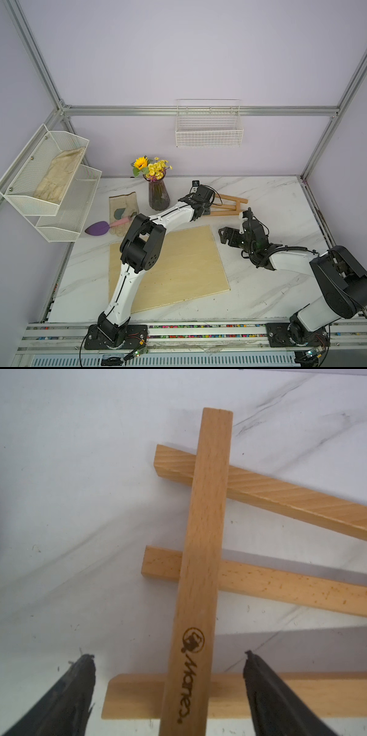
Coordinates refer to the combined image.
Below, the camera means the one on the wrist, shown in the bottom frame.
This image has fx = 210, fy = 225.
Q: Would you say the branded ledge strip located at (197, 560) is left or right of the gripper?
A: right
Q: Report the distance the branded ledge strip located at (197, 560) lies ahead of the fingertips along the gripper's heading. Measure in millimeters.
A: about 34 millimeters
